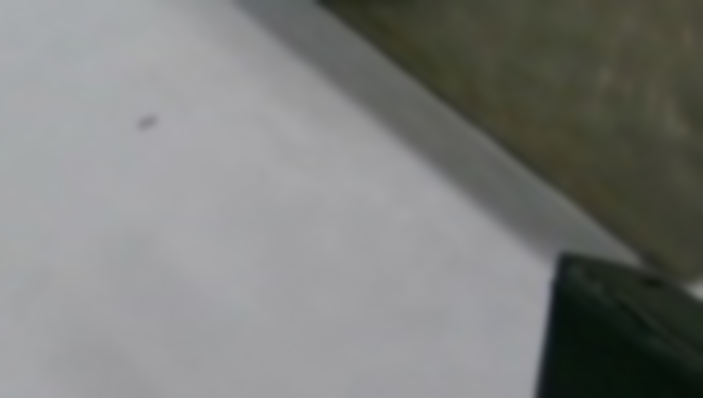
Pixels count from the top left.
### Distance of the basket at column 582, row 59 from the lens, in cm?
20.4 cm

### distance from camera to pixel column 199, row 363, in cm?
18.8 cm

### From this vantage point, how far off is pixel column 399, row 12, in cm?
24.0 cm

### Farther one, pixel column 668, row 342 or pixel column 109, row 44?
pixel column 109, row 44

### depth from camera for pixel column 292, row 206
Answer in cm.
22.0 cm

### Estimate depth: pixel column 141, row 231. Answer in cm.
20.6 cm

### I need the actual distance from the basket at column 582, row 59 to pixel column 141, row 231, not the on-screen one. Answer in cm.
11.8 cm

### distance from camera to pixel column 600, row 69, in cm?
20.3 cm

